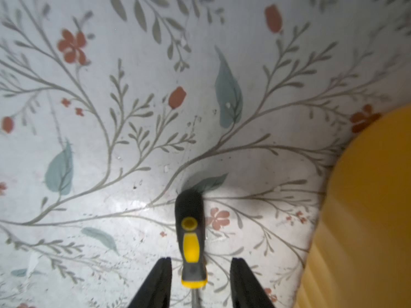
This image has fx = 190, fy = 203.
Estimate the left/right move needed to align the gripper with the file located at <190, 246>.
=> About 0.3 inches to the left, I think.
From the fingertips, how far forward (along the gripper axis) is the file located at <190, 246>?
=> 0.3 inches ahead.
